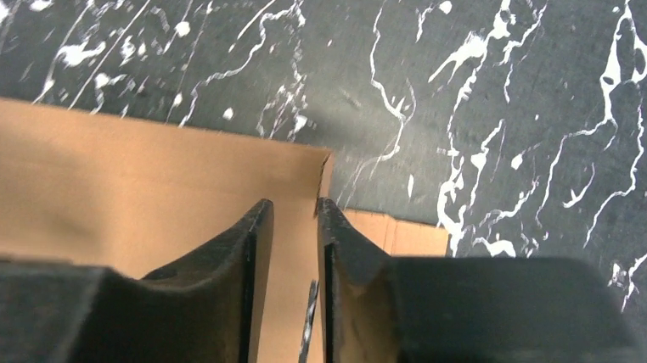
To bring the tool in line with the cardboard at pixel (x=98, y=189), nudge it left.
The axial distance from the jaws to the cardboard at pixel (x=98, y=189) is 3.0 cm.
